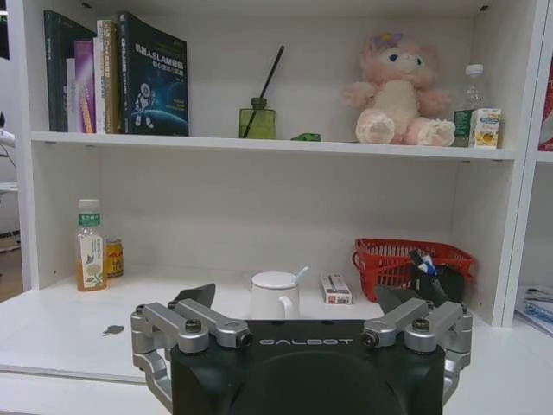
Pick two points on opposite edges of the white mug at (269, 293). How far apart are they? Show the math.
Actual size: about 8.3 cm
Opposite edges: (251, 293), (299, 293)
Size in the image = 299 - 251 = 48 px
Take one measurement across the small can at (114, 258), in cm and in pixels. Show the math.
Actual size: about 9.2 cm
Opposite edges: (114, 239), (114, 277)
Size in the image = 277 - 239 = 38 px
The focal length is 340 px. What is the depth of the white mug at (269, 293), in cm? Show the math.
Depth = focal length * actual size / size in the image = 340 * 8.3 / 48 = 58.8 cm
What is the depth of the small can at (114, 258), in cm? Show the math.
Depth = focal length * actual size / size in the image = 340 * 9.2 / 38 = 82.3 cm
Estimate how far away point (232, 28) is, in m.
0.864
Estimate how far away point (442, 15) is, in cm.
80.6
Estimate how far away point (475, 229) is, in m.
0.760
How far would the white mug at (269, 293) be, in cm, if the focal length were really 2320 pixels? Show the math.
Depth = focal length * actual size / size in the image = 2320 * 8.3 / 48 = 401.2 cm
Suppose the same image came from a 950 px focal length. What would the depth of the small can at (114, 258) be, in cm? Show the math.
Depth = focal length * actual size / size in the image = 950 * 9.2 / 38 = 230.0 cm
